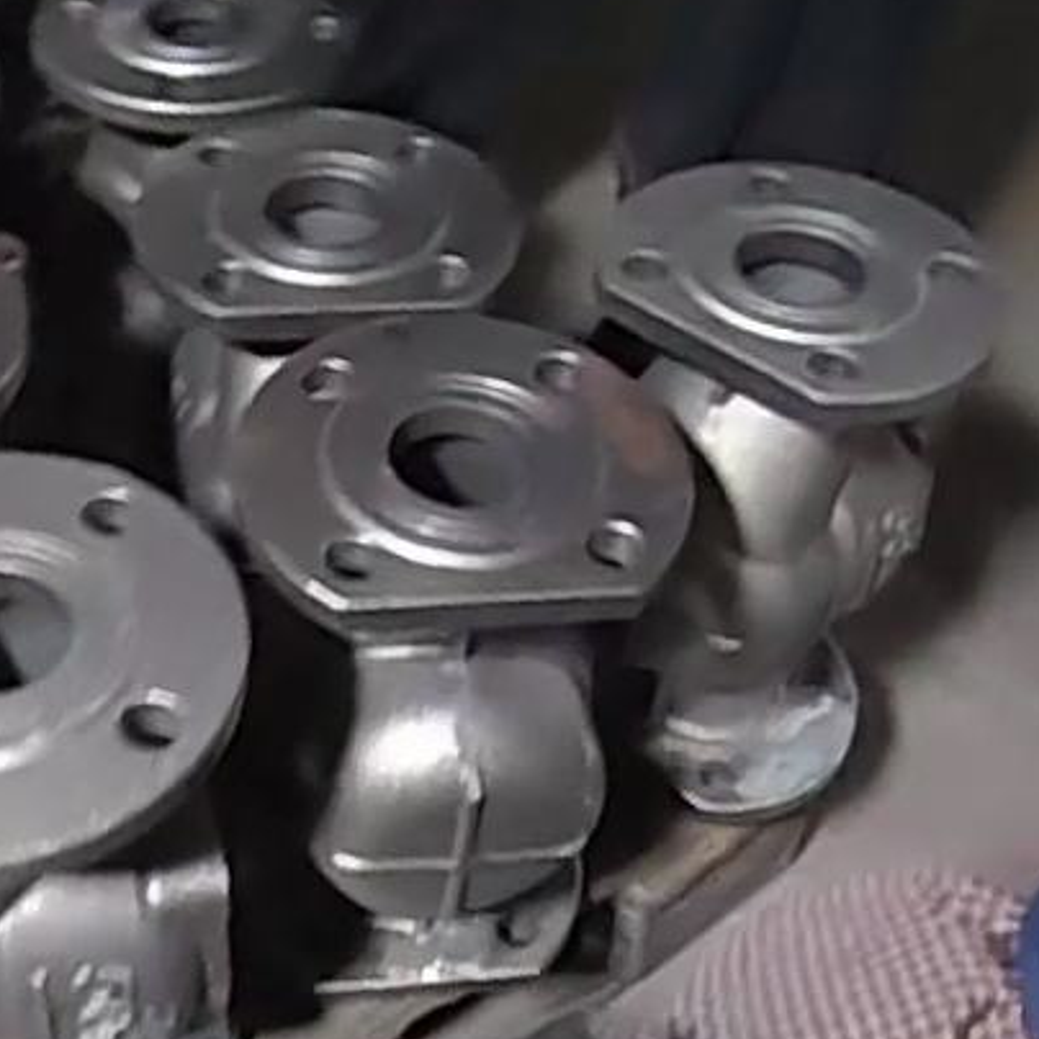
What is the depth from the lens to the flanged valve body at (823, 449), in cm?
72.5
